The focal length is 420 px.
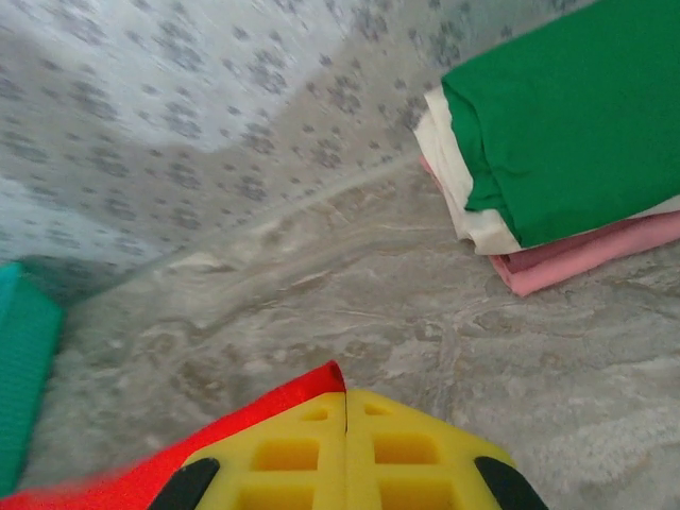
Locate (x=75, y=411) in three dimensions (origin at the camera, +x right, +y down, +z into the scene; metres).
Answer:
(-0.363, 0.214, 0.561)

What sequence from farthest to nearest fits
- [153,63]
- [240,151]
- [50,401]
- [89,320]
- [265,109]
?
1. [89,320]
2. [50,401]
3. [240,151]
4. [265,109]
5. [153,63]

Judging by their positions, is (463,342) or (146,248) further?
(146,248)

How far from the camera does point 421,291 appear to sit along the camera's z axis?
41.5 cm

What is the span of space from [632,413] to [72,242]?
2.286 feet

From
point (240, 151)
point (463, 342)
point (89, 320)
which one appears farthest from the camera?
point (89, 320)

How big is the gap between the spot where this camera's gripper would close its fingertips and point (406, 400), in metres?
0.299

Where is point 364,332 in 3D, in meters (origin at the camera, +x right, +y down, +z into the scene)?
(0.024, 0.078, 0.421)

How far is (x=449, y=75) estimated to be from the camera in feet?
1.349

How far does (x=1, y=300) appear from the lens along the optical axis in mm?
577

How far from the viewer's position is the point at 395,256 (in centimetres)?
44.8

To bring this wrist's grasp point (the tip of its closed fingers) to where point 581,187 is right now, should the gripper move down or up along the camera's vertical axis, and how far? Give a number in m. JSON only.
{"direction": "up", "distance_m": 0.086}

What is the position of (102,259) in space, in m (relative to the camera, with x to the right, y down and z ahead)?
(-0.378, 0.007, 0.651)

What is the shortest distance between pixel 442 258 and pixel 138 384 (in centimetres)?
41.5

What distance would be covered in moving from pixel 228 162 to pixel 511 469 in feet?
1.663

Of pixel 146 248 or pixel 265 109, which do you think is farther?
pixel 146 248

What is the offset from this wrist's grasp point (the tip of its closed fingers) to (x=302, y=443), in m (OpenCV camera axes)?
(-0.008, -0.003, -0.022)

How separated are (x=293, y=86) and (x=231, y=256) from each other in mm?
242

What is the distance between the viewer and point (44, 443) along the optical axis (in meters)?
0.560

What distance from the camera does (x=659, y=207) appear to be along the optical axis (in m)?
0.305

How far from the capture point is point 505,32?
0.416m

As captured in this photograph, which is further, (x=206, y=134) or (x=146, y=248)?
(x=146, y=248)

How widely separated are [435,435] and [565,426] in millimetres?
299

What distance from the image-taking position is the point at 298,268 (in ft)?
1.648

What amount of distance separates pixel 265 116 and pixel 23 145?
27.4cm

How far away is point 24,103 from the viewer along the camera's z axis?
42.4cm

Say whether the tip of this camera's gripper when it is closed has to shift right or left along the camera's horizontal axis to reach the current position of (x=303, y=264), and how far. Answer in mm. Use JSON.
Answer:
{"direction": "left", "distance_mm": 47}
